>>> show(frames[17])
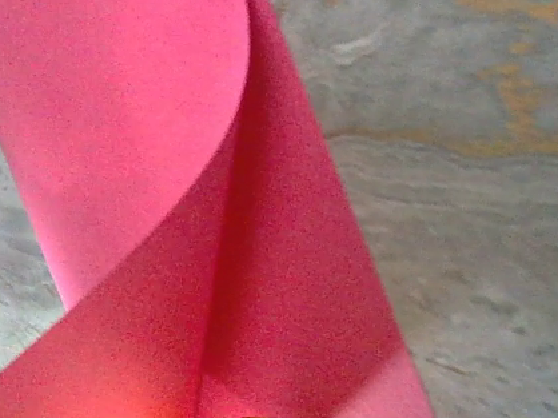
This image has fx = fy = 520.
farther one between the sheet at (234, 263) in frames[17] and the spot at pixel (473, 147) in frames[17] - The sheet at (234, 263) in frames[17]
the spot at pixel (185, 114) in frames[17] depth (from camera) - 9.5 cm
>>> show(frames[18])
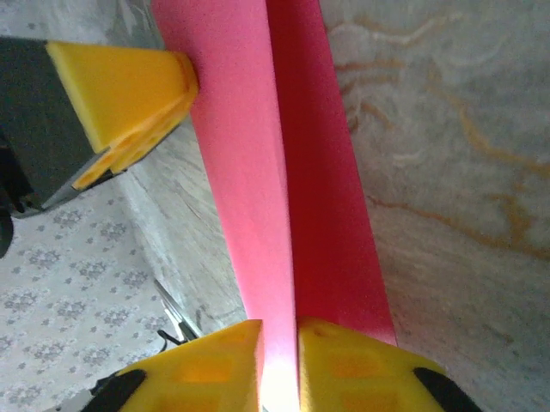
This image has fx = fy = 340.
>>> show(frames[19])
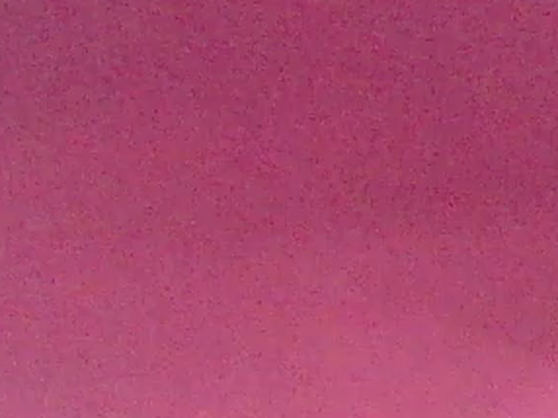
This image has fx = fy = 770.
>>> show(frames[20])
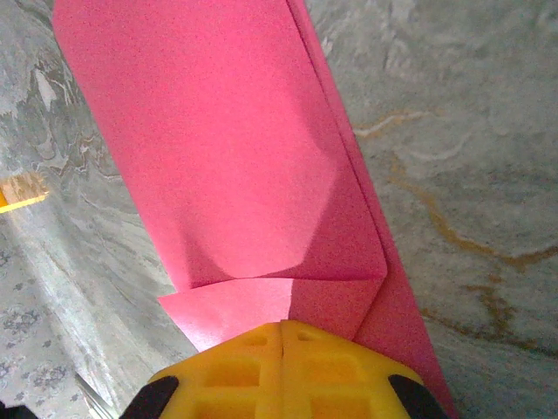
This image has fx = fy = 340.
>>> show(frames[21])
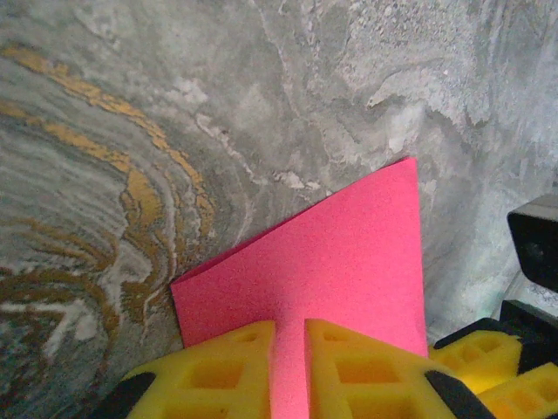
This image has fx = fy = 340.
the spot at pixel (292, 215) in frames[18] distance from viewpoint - 10.0 cm
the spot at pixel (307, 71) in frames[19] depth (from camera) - 8.9 cm
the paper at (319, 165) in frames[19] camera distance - 9.4 cm
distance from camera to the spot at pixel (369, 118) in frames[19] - 9.1 cm
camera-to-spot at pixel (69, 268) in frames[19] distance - 10.1 cm
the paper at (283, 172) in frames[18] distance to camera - 9.7 cm
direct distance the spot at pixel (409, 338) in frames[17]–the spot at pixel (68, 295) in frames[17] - 10.3 cm
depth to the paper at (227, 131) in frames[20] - 8.0 cm
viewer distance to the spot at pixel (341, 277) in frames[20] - 7.2 cm
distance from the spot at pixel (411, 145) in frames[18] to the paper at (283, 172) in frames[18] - 4.1 cm
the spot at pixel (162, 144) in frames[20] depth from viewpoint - 10.3 cm
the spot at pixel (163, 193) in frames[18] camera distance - 27.4 cm
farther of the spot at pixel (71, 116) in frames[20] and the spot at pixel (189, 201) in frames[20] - The spot at pixel (71, 116) in frames[20]
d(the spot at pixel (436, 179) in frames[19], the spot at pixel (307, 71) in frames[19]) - 2.1 cm
